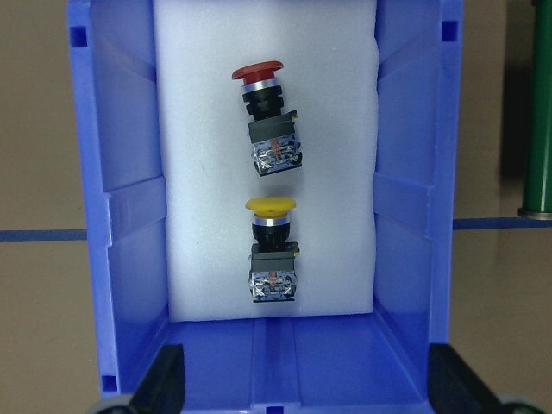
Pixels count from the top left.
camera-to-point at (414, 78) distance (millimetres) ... 241
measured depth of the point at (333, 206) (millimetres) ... 326
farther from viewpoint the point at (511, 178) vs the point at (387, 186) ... point at (511, 178)
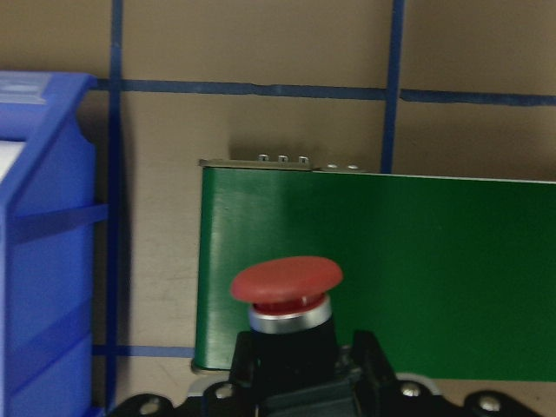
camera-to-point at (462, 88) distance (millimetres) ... 347
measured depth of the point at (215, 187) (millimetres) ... 286
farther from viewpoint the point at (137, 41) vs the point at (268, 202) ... point at (137, 41)
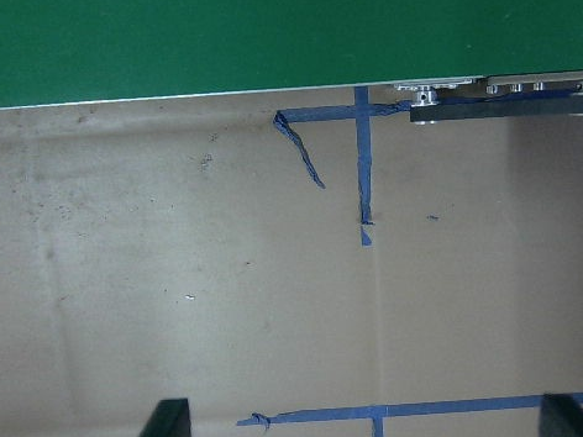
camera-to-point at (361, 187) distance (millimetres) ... 430
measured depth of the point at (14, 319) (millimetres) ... 464
